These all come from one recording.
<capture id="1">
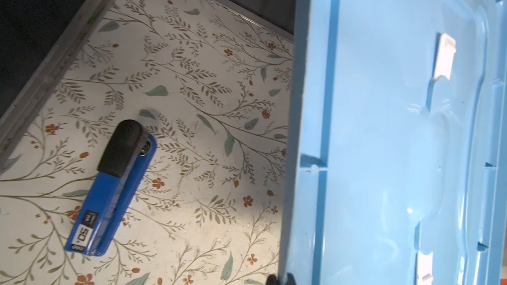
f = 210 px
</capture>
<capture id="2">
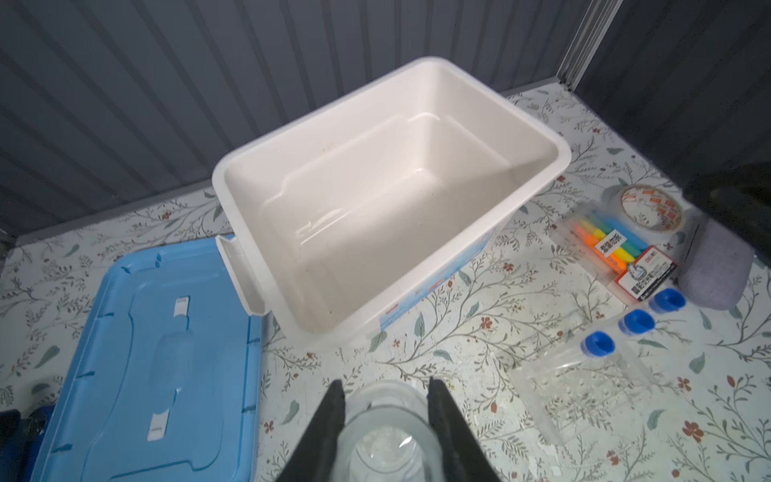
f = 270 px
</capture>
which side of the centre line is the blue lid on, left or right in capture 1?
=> right
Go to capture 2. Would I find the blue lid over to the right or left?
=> left
